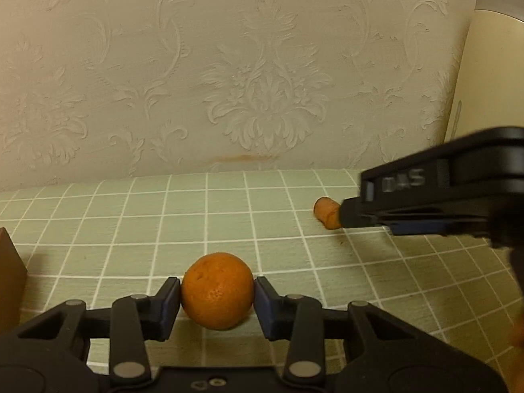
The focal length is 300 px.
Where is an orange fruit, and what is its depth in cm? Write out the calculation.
Position in the image: (217, 286)
Opposite edges: (217, 252), (217, 329)
Span in the image = 329 - 252 = 77 px
Actual span: about 3.6 cm
Depth = focal length * actual span / span in the image = 300 * 3.6 / 77 = 14.0 cm
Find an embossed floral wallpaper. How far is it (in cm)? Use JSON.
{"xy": [57, 62], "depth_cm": 25.4}
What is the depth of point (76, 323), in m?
0.078
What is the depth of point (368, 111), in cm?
29.8
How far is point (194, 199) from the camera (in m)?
0.269
